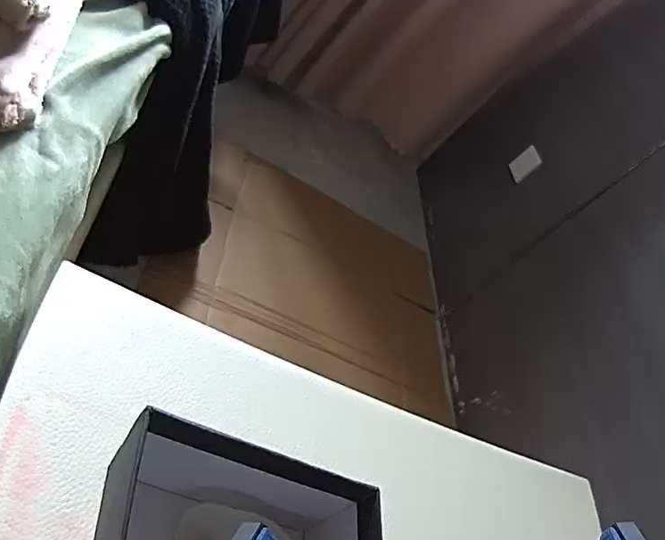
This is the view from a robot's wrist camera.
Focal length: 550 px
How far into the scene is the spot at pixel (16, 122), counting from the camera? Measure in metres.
The depth is 0.297 m.
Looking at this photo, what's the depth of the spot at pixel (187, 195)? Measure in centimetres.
Roughly 80.6 cm from the viewpoint.
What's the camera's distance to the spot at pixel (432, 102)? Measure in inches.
Roughly 62.3 in from the viewpoint.
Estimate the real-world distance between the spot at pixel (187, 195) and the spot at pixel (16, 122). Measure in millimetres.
Just about 510 mm.
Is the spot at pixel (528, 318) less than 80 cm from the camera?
no
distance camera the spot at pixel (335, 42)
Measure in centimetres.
Roughly 144.2 cm.
